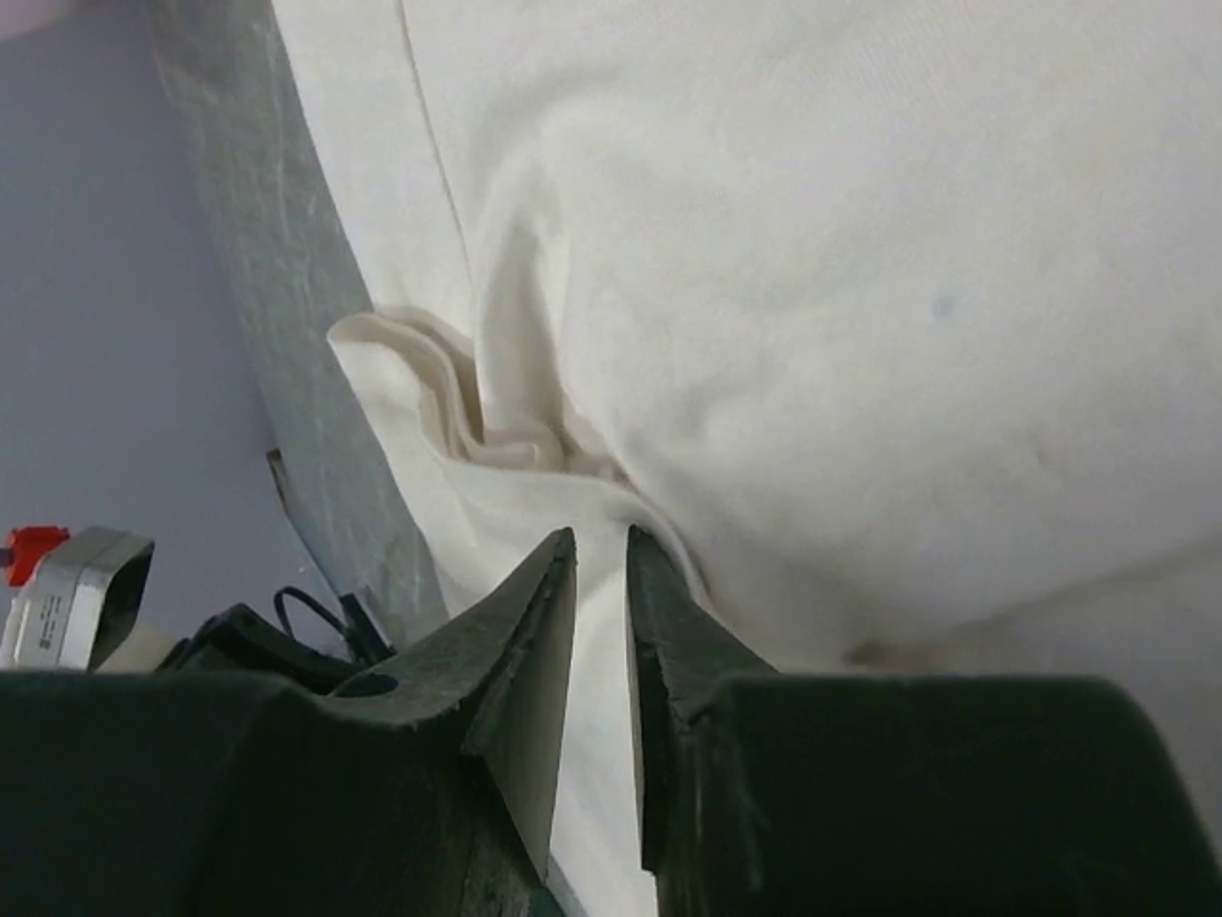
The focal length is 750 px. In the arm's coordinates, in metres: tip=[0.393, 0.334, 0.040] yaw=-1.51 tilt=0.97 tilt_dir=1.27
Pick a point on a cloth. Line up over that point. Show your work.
Cloth: pixel (825, 291)
Spot straight below the gripper: (650, 524)
Offset right in the picture ≈ 0.031 m
Offset up in the picture ≈ 0.057 m
Picture right, in the arm's axes = (cos(yaw), sin(yaw)) = (cos(-1.51), sin(-1.51)) = (0.061, -0.998)
Picture up, in the arm's axes = (-sin(yaw), cos(yaw)) = (0.998, 0.061)
Move = offset right · picture right + offset up · picture up = 0.031 · (0.061, -0.998) + 0.057 · (0.998, 0.061) = (0.059, -0.027) m
Goal = tip + move = (0.393, 0.334) + (0.059, -0.027) = (0.452, 0.307) m
Length of the move = √(0.059² + (-0.027)²) = 0.065 m
Already lined up (within 0.02 m)? 0.065 ≥ 0.02, so no
